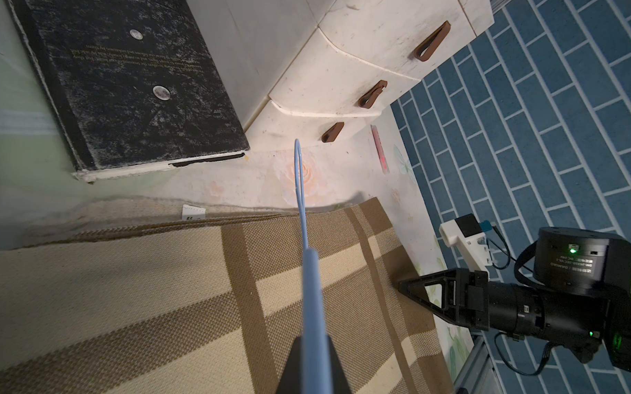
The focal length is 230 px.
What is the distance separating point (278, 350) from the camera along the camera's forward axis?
8.28 inches

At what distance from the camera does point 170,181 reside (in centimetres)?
21.9

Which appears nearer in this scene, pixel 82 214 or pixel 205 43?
pixel 82 214

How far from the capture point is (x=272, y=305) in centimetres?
22.3

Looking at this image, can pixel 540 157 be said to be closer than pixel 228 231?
No

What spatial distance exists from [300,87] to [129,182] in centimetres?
17.3

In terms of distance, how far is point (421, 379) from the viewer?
32.1 cm

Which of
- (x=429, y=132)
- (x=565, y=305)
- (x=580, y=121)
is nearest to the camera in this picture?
(x=565, y=305)

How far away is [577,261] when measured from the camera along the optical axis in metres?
0.239

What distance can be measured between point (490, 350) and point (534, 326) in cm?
43.2

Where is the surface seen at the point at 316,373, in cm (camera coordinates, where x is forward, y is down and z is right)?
(6.3, 4.7, 0.0)

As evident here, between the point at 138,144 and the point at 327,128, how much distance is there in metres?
0.227

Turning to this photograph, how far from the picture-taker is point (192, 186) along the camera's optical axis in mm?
231

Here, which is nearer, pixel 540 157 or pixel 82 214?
pixel 82 214

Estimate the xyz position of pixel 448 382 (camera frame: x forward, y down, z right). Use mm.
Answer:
(327, 253, 194)

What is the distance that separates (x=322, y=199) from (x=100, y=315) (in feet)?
0.873

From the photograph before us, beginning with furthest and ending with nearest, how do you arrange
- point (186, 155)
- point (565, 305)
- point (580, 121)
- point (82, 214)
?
1. point (580, 121)
2. point (565, 305)
3. point (186, 155)
4. point (82, 214)

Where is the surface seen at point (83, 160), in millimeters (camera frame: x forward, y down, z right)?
(169, -25, -172)

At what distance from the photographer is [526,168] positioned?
54.2cm

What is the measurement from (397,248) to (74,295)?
373mm

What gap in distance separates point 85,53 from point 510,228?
30.75 inches

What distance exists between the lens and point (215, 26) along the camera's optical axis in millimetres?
265

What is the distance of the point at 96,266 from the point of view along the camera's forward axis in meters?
0.155
